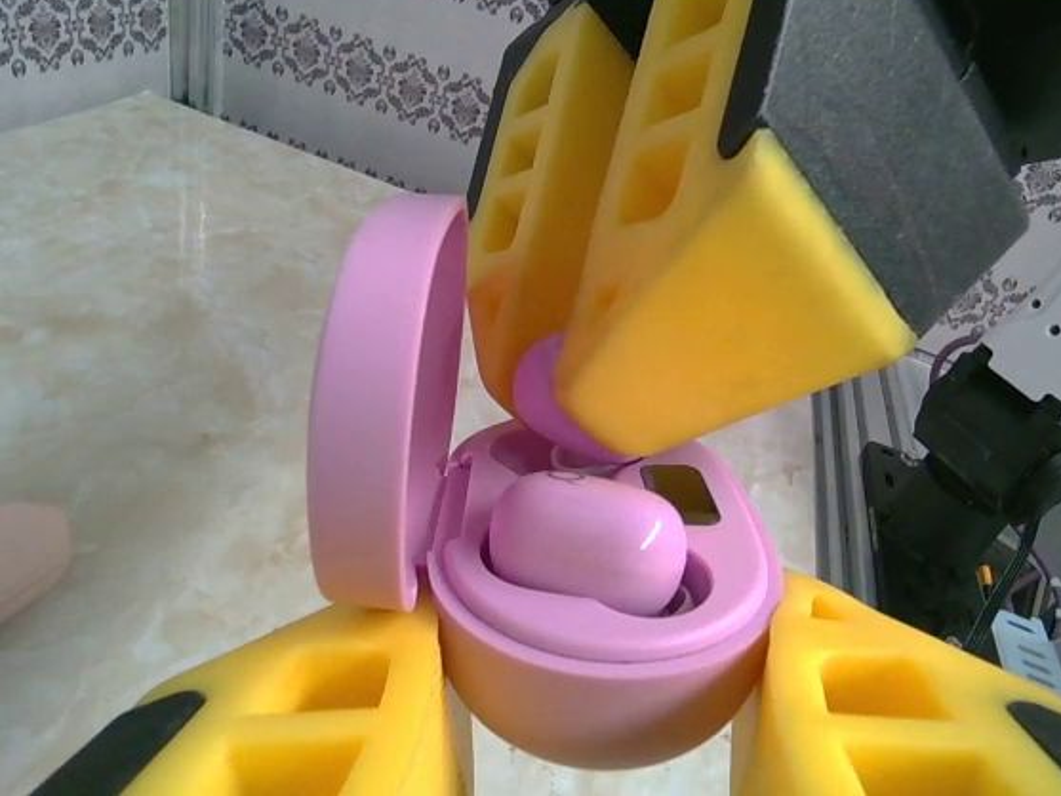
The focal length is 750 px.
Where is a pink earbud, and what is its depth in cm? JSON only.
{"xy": [581, 545], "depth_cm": 7.4}
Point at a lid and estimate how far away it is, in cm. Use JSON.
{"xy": [391, 406], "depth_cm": 6.1}
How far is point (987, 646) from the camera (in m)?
0.443
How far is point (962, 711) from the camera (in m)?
0.061
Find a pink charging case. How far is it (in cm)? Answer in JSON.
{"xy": [572, 701], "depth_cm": 6.9}
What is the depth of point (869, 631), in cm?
7.4
